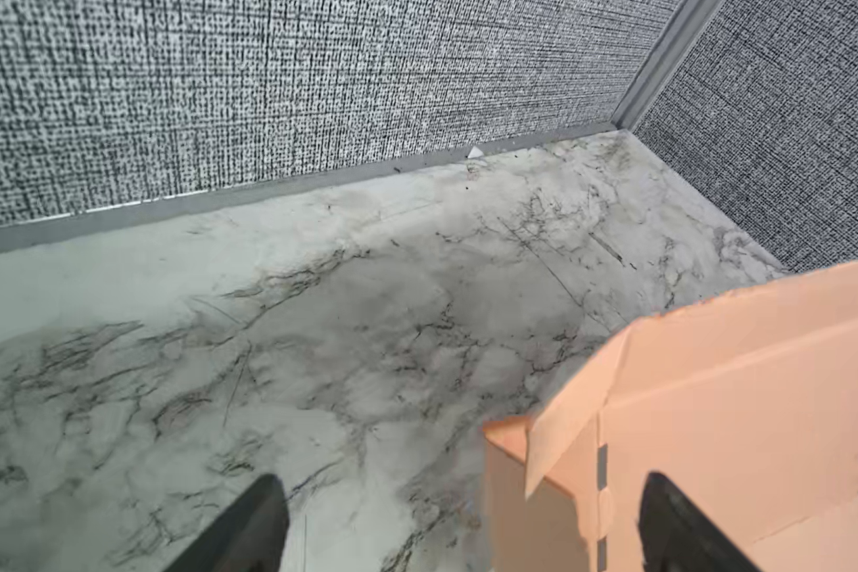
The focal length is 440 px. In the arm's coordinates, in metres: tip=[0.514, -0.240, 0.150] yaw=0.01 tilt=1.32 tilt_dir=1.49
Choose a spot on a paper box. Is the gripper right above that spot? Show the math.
Paper box: pixel (828, 382)
Where the gripper would land: below the picture
Error right in the picture ~ 0.192 m
Error up in the picture ~ 0.076 m
Picture right, in the arm's axes = (cos(yaw), sin(yaw)) = (cos(0.01), sin(0.01)) = (1.000, 0.010)
Picture up, in the arm's axes = (-sin(yaw), cos(yaw)) = (-0.010, 1.000)
Move = error right * picture right + error up * picture up = 0.192 * (1.000, 0.010) + 0.076 * (-0.010, 1.000) = (0.191, 0.078) m
Goal = tip + move = (0.514, -0.240) + (0.191, 0.078) = (0.705, -0.162) m
Distance to move = sqrt(0.191**2 + 0.078**2) = 0.206 m
Lined up (within 0.02 m)? 0.206 >= 0.02, so no
